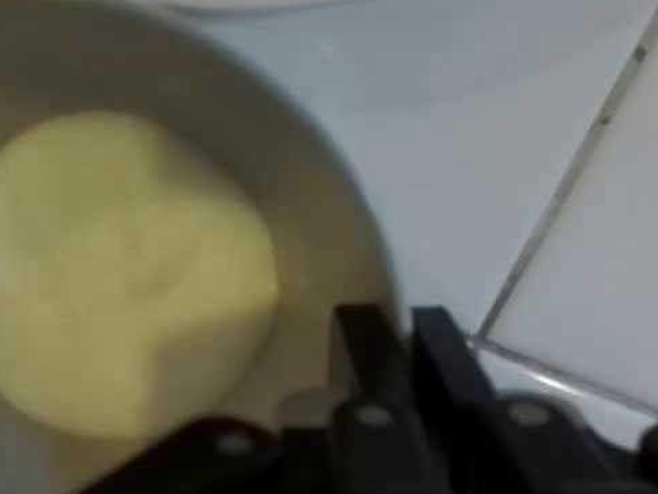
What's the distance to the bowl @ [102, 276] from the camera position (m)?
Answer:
0.225
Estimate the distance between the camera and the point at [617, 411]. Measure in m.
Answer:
0.240
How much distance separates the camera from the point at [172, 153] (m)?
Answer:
0.215
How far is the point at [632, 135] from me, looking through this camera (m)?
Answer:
0.218
